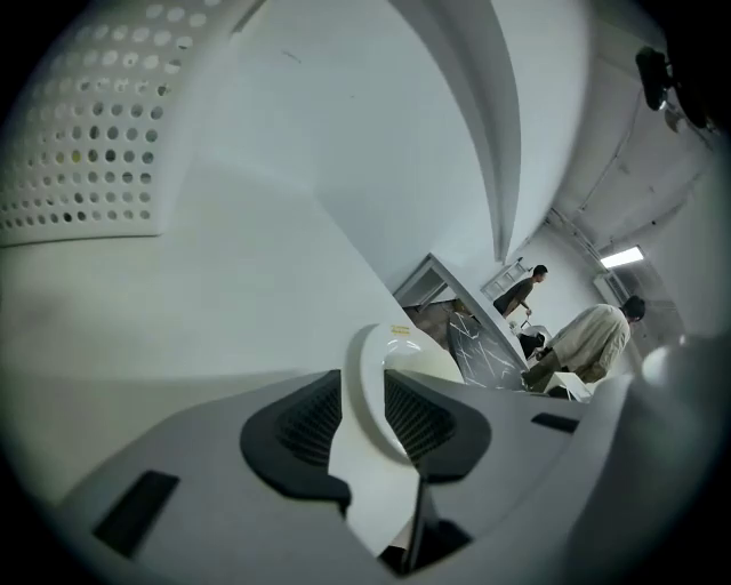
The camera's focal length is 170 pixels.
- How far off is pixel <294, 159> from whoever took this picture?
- Approximately 36.2 centimetres.
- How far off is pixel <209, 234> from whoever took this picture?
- Approximately 16.1 centimetres.
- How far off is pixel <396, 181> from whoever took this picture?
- Approximately 57.5 centimetres.
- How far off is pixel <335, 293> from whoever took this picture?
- Approximately 22.6 centimetres.
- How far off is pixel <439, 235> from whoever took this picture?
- Approximately 106.7 centimetres.
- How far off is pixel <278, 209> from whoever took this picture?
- Approximately 28.5 centimetres.
